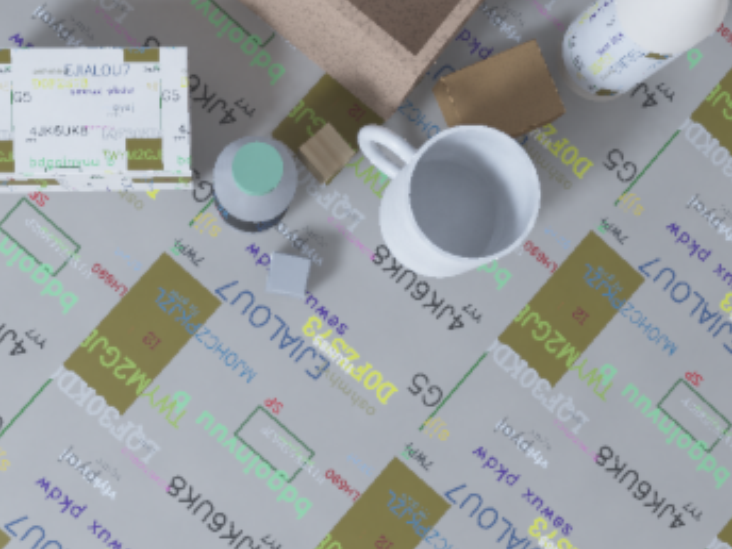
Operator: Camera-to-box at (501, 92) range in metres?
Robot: 0.771
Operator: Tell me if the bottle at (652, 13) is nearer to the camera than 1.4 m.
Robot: yes
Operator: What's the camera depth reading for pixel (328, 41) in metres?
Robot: 0.730
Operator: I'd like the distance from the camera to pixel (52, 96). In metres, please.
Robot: 0.695
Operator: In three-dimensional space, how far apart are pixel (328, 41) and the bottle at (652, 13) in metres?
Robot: 0.199
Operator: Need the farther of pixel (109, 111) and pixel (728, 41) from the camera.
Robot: pixel (728, 41)
